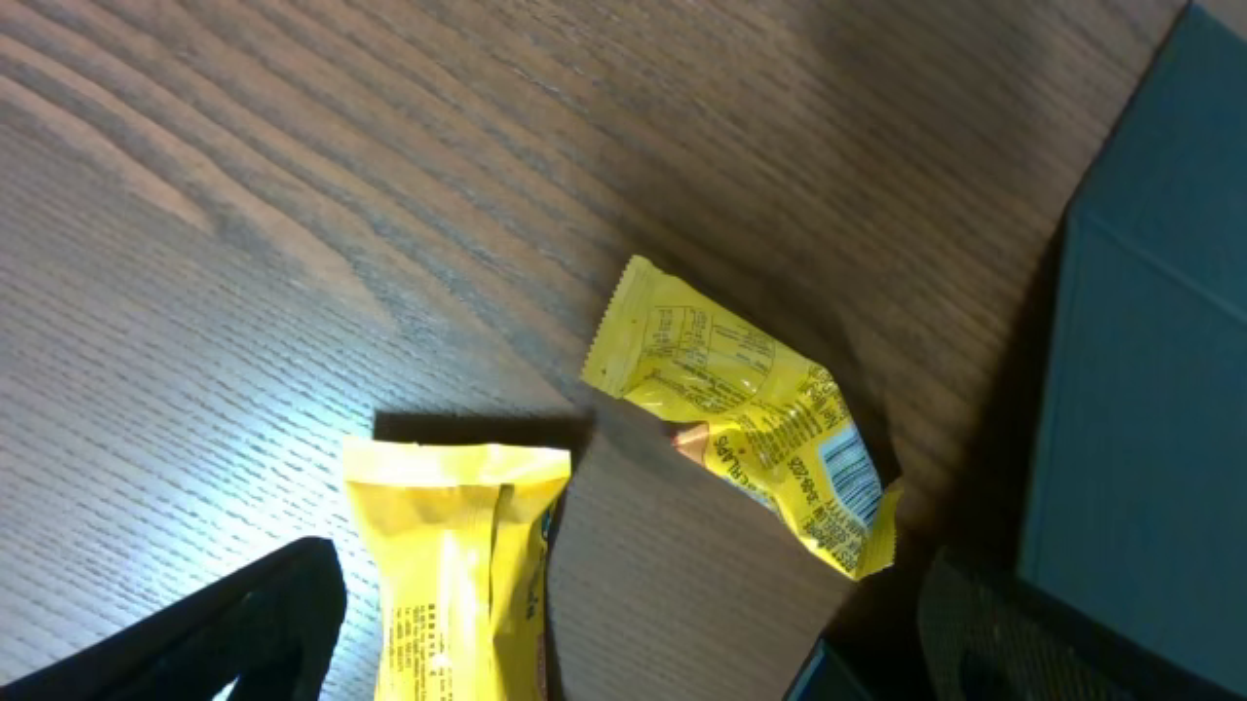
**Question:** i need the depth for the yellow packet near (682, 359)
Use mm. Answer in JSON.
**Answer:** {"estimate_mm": 165}

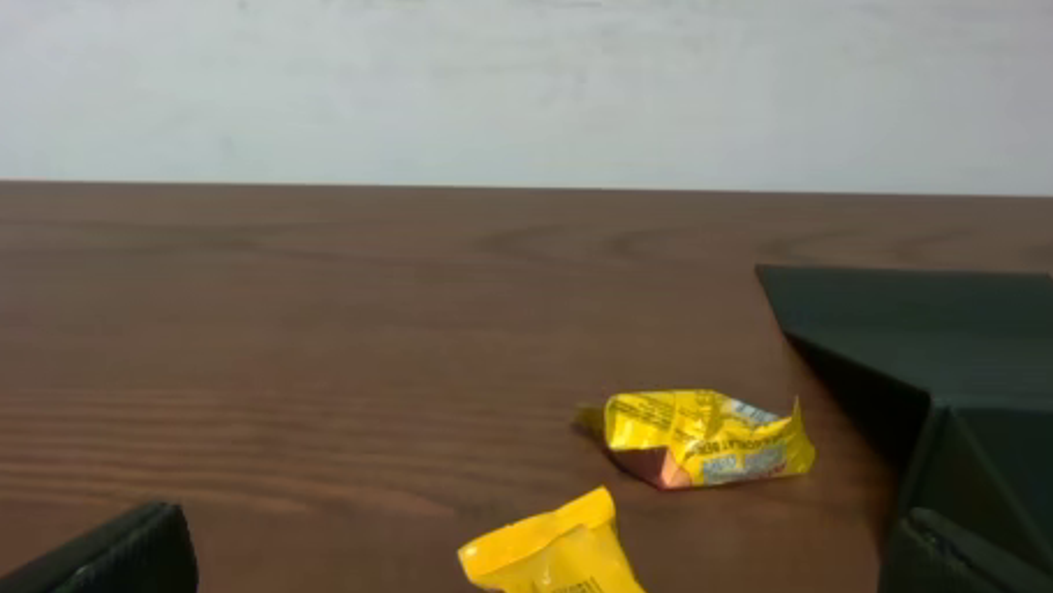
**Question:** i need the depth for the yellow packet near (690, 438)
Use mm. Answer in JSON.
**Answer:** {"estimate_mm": 331}

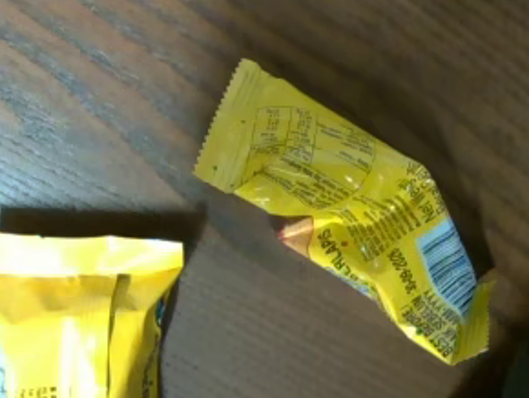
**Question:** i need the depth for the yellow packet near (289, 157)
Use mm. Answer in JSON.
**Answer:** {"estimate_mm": 164}

